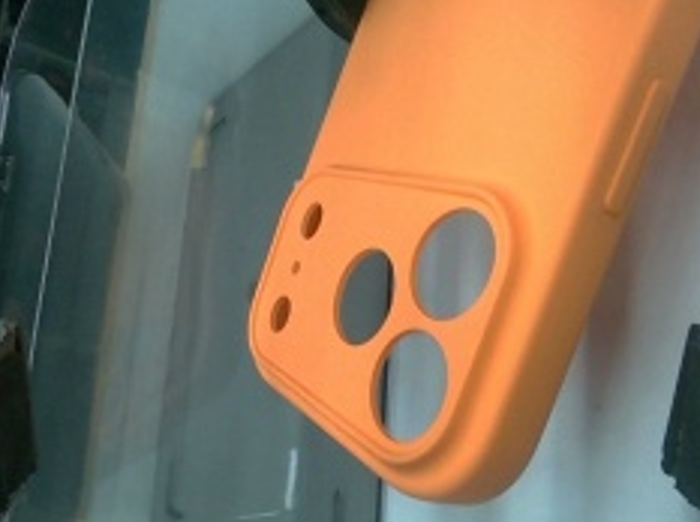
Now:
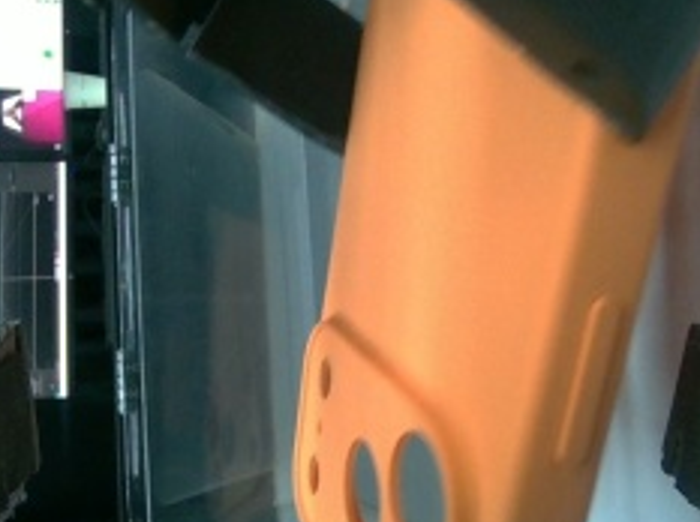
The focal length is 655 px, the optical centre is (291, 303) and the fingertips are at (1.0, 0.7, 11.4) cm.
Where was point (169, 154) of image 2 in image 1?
[44, 167]
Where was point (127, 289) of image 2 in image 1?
out of view
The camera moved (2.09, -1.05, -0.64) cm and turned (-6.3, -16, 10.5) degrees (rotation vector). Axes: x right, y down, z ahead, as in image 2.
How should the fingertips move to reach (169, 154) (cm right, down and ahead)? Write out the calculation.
In image 1: (44, 167)
Lens distortion: small
Corrected for the turn = (44, 167) rotated by (6.3, 16, -10.5) degrees = (208, 131)
Shift in x = 208 - 169 = 39 px
Pixels from centre = 208 - 291 = -83 px
Depth = (focal length * move right - pixels from centre * move ahead) / shift = (655 * 2.09 - (-83) * (-0.64)) / 39 = (1368.95 - 53.12) / 39 = 1315.83 / 39 = 33.7 cm
Right of the camera = (x - centre x) * depth / focal length = (169 - 291) * 33.7 / 655 = -6.3 cm
Down from the camera = (y - centre y) * depth / focal length = (154 - 303) * 33.7 / 655 = -7.7 cm
Offset = (right, down, depth) - fingertips = (-6.3, -7.7, 33.7) - (1.0, 0.7, 11.4) = (-7.3, -8.4, 22.3) cm
Between the fingers? no
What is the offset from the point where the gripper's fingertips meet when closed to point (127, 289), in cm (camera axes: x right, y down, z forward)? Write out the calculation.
In image 1: out of view, so can't triangulate
Estimated depth: about 32.3 cm
Right of the camera = (x - centre x) * depth / focal length = (127 - 291) * 32.3 / 655 = -8.1 cm
Down from the camera = (y - centre y) * depth / focal length = (289 - 303) * 32.3 / 655 = -0.7 cm
Offset = (right, down, depth) - fingertips = (-8.1, -0.7, 32.3) - (1.0, 0.7, 11.4) = (-9.1, -1.4, 20.9) cm
Between the fingers? no
